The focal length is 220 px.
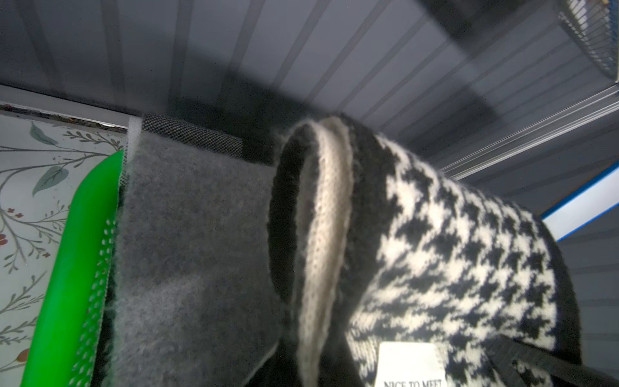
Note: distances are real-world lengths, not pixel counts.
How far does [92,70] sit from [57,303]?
0.767ft

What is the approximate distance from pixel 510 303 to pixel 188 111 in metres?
0.386

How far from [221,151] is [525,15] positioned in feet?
1.255

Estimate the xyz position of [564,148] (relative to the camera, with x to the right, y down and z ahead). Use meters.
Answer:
(0.564, -0.091, 0.477)

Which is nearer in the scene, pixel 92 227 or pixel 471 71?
pixel 92 227

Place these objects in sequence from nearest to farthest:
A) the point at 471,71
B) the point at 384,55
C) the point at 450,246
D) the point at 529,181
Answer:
1. the point at 450,246
2. the point at 384,55
3. the point at 471,71
4. the point at 529,181

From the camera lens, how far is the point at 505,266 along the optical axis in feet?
0.413

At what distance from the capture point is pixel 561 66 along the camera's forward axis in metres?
0.346

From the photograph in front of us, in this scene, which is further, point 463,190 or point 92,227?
point 92,227

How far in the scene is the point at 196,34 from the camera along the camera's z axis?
222 millimetres

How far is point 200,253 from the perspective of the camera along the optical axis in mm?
155

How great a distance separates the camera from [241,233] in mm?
175

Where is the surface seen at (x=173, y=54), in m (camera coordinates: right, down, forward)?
(-0.148, -0.140, 0.236)

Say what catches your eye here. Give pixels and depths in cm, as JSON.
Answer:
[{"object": "grey cloth", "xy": [188, 251], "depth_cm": 15.0}, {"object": "scarf", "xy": [452, 251], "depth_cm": 10.3}]

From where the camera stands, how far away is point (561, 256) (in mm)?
150

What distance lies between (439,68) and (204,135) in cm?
32.7

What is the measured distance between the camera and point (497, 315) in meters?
0.142

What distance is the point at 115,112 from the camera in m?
0.284
